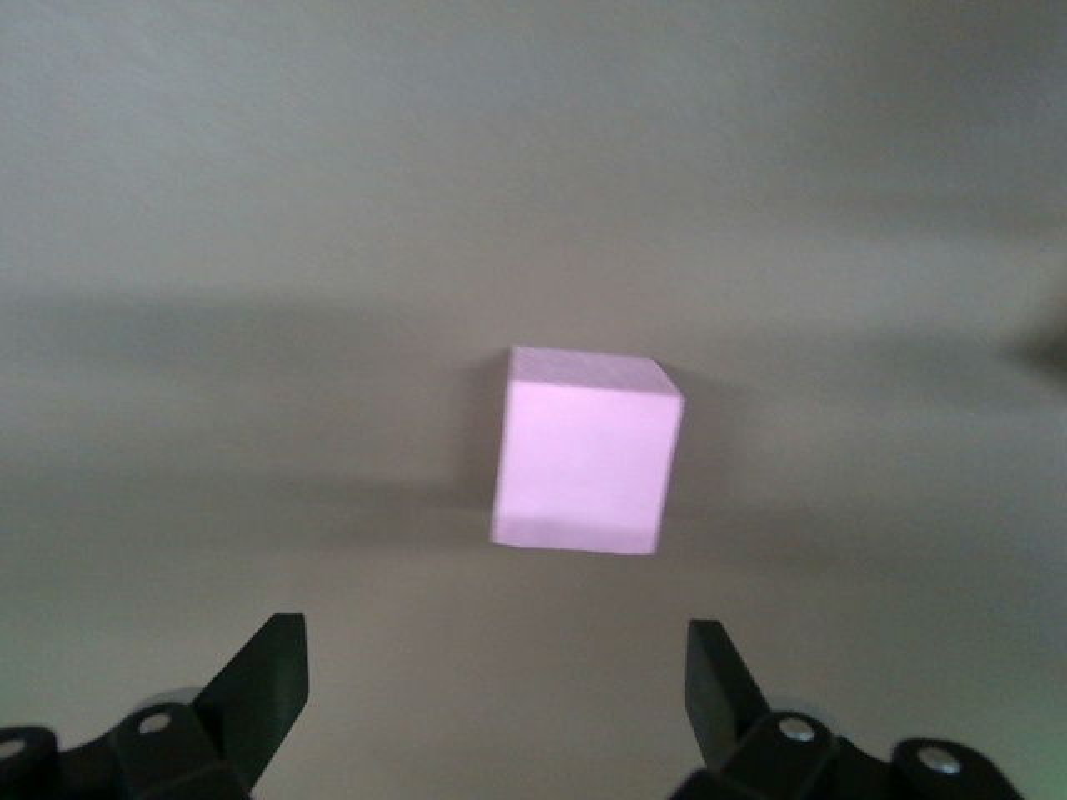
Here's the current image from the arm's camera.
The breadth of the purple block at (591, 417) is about 6.0 cm.
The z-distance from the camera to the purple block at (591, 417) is 22.3 cm.
